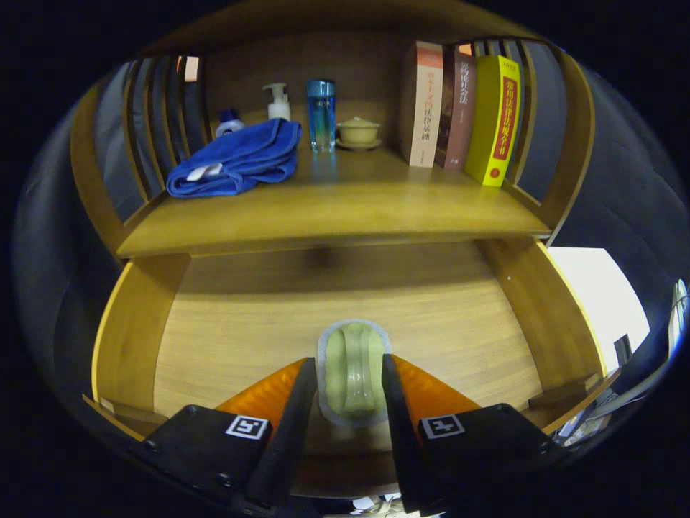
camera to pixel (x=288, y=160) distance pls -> about 28.5 centimeters
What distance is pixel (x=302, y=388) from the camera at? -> about 10.2 centimeters
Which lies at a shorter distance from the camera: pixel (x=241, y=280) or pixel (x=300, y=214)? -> pixel (x=300, y=214)
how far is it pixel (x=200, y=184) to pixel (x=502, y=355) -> about 47.2 centimeters
